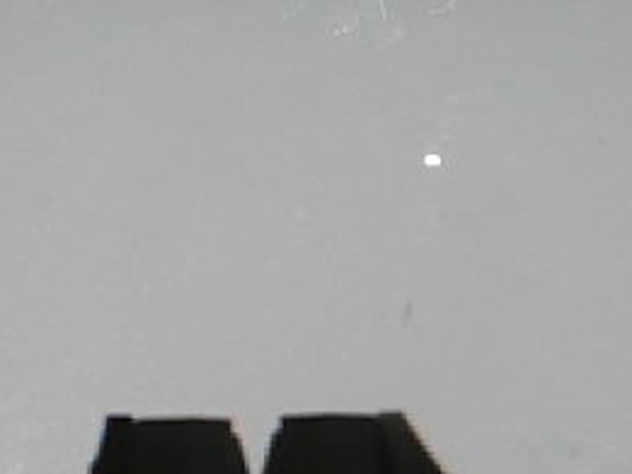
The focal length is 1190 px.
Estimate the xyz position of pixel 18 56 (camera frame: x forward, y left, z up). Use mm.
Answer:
(473, 120, 73)

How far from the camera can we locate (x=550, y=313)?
346 millimetres

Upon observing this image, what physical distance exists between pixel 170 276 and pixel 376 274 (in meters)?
0.063

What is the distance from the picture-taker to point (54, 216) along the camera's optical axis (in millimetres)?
389

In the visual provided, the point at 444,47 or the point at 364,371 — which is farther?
the point at 444,47

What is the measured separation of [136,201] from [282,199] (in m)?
0.049

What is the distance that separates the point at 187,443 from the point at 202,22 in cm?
39.7

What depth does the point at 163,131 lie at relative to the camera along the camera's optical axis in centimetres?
42.6

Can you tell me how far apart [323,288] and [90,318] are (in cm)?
7.0

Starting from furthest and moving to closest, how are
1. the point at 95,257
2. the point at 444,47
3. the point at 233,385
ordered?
the point at 444,47 > the point at 95,257 > the point at 233,385

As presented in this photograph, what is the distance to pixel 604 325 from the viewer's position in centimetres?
34.2

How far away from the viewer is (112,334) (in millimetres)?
345

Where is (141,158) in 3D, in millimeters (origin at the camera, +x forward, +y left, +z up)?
(413, 61, 28)

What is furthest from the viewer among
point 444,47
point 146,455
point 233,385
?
point 444,47

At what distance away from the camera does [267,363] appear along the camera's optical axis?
334 millimetres

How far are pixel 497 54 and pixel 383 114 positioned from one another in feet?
0.195

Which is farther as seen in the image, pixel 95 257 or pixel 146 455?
pixel 95 257

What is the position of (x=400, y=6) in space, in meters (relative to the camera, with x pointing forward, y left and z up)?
(0.490, -0.035, 0.095)

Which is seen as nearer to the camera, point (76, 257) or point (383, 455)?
point (383, 455)

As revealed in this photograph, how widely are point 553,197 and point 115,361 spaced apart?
0.492ft

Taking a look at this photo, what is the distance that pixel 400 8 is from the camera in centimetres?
48.9

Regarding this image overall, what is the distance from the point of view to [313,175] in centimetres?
40.2

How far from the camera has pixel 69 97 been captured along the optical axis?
1.465 feet
